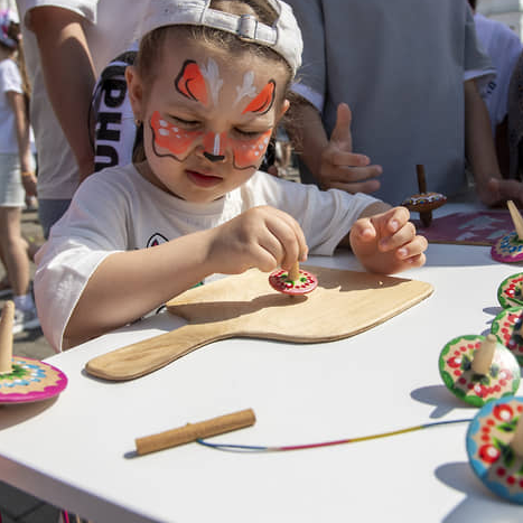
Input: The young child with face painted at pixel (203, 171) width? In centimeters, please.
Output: 32.7
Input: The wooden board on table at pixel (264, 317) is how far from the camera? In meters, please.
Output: 0.638
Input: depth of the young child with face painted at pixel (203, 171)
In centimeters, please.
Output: 77.8
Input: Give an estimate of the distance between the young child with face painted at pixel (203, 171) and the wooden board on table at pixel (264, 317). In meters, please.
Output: 0.200
